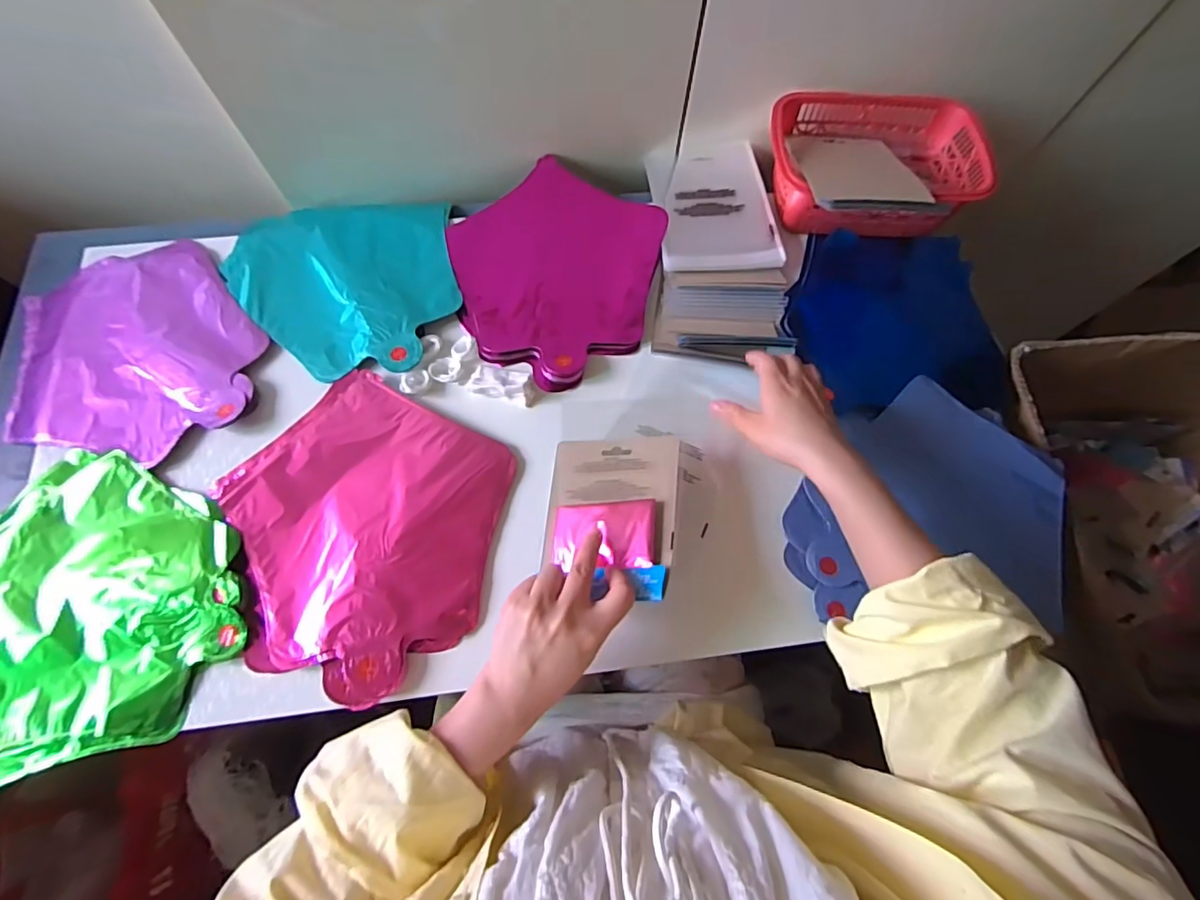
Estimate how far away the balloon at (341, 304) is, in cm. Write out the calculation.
Edges: (231, 294), (461, 294)
Physical span ≈ 23.4 cm
Apparent span = 461 - 231 = 230 px
Focal length ≈ 530 px
Depth = focal length * physical span / apparent span = 530 * 23.4 / 230 = 53.9 cm
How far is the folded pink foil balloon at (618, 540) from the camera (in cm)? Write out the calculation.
Edges: (550, 538), (655, 533)
Physical span ≈ 8.6 cm
Apparent span = sqrt((655 - 550)^2 + (538 - 533)^2) = 105 px
Depth = focal length * physical span / apparent span = 530 * 8.6 / 105 = 43.4 cm
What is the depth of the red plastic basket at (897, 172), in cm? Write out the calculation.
Edges: (773, 162), (996, 171)
Physical span ≈ 23.8 cm
Apparent span = sqrt((996 - 773)^2 + (171 - 162)^2) = 223 px
Depth = focal length * physical span / apparent span = 530 * 23.8 / 223 = 56.6 cm
